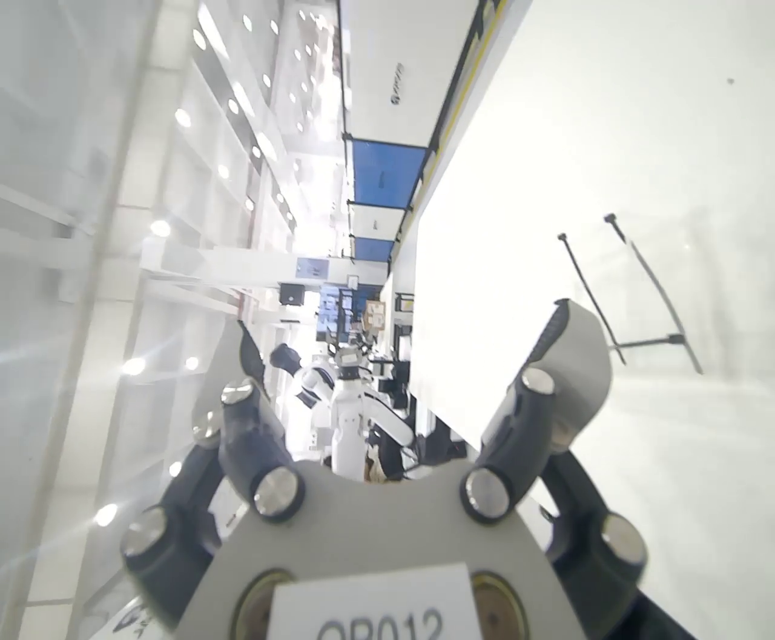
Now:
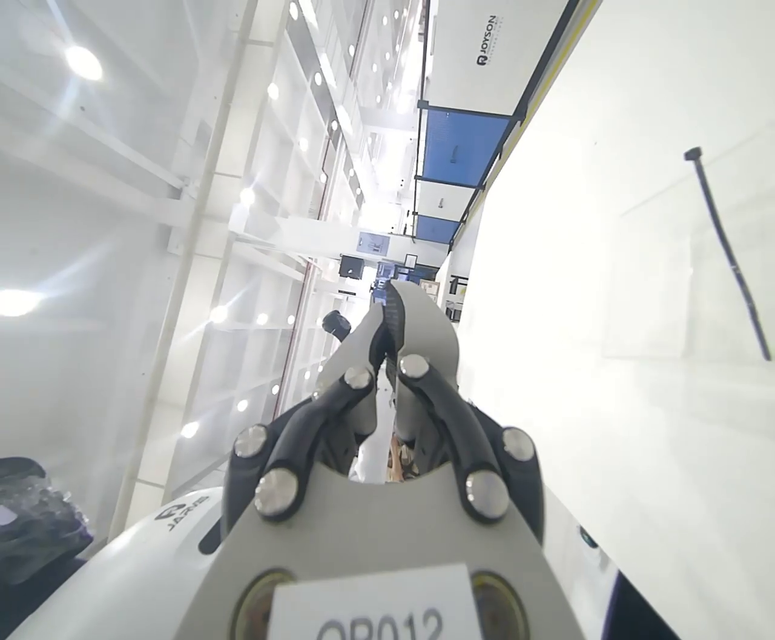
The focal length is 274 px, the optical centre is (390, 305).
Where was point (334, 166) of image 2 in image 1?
[260, 192]
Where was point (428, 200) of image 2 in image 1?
[363, 222]
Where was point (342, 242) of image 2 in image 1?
[279, 269]
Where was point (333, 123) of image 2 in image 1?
[254, 150]
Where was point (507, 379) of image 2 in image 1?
[466, 388]
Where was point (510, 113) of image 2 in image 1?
[425, 144]
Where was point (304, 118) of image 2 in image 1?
[221, 145]
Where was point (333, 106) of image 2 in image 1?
[252, 133]
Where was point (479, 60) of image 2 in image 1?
[393, 100]
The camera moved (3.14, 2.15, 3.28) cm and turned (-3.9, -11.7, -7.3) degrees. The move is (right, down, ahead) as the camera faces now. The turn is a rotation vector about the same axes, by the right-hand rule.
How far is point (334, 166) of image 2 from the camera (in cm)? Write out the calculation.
In image 1: (260, 192)
Lens distortion: small
Corrected for the turn = (260, 192) rotated by (3.9, 11.7, 7.3) degrees = (336, 166)
Shift in x = 336 - 334 = 2 px, too small to triangulate
Depth by eye: about 833.1 cm
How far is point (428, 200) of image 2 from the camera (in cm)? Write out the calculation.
In image 1: (363, 222)
Lens distortion: small
Corrected for the turn = (363, 222) rotated by (3.9, 11.7, 7.3) degrees = (431, 201)
Shift in x = 431 - 428 = 3 px, too small to triangulate
Depth by eye: about 472.1 cm
